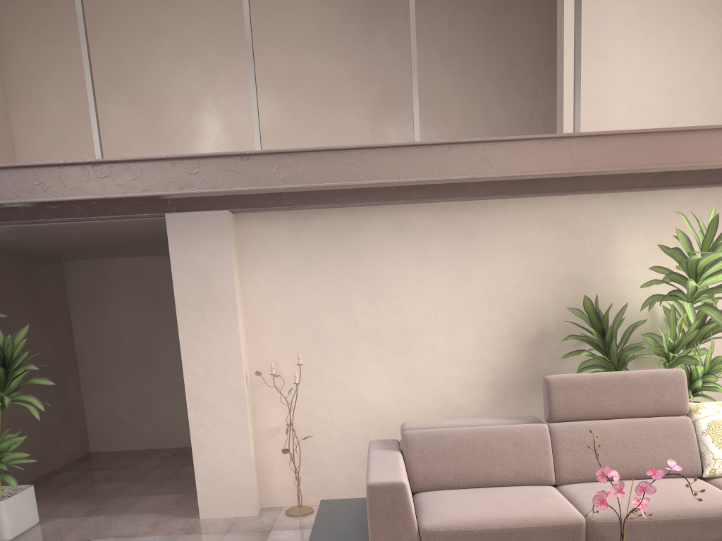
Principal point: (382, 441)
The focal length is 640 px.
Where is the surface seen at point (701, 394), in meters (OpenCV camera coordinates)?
(1.96, -0.29, 3.94)

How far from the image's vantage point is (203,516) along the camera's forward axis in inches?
175

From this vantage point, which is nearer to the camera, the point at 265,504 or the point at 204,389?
the point at 204,389

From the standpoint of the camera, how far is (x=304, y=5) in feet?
18.4

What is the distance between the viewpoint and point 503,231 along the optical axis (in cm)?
424

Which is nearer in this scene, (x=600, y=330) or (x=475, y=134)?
(x=600, y=330)

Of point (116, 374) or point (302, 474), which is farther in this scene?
point (116, 374)

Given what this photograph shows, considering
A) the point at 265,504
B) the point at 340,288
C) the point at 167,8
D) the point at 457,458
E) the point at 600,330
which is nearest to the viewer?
the point at 457,458

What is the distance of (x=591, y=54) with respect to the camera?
13.5 feet

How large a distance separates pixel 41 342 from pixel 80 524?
2.51 meters

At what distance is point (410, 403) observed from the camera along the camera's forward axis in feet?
14.7

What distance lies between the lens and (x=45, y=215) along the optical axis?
165 inches

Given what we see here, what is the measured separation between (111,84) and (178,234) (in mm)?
2749

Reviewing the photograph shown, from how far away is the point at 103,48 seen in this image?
5.66 meters

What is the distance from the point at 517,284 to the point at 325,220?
1352mm

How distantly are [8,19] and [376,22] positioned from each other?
10.6 ft

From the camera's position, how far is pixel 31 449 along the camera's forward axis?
5.83 metres

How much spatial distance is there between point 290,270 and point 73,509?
2.45 meters

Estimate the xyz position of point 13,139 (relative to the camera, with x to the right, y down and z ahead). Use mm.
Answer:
(-3351, -2734, 5794)

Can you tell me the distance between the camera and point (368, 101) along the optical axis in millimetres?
5750

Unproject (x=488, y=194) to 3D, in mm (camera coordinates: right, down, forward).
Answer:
(691, -1617, 4180)

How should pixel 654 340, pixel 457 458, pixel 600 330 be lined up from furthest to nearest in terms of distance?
pixel 600 330 > pixel 654 340 > pixel 457 458

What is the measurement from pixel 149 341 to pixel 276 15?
3303 millimetres
